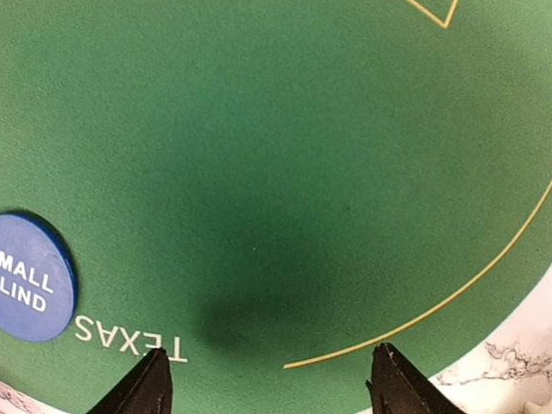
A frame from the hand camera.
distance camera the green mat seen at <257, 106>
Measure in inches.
About 4.1 in.

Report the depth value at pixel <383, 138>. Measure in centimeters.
About 11.3 cm.

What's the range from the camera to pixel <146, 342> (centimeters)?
About 11.1 cm.

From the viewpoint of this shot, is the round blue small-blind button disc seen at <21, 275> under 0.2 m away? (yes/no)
Yes.

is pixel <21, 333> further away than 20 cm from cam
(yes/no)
No.

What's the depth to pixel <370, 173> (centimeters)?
About 11.5 cm.

